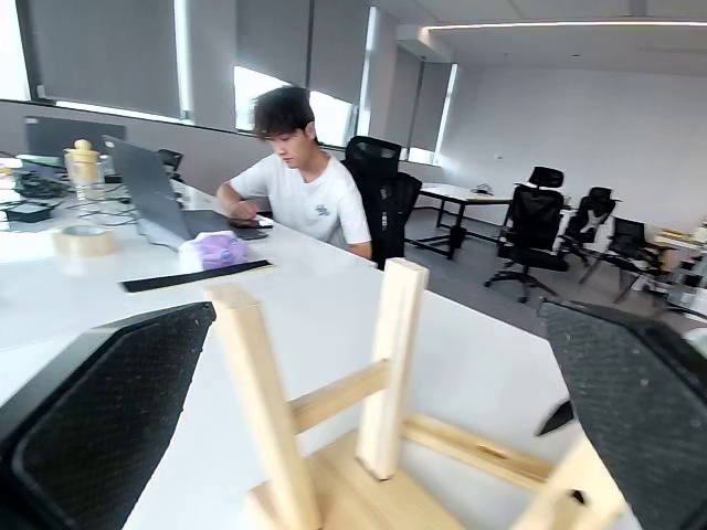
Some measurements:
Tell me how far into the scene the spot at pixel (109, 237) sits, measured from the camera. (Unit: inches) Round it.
It's 29 inches away.
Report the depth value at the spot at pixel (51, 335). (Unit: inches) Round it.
About 19 inches from the camera.
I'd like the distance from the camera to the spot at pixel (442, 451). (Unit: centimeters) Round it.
Approximately 40 centimeters.
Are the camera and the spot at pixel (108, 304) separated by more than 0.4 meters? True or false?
True.
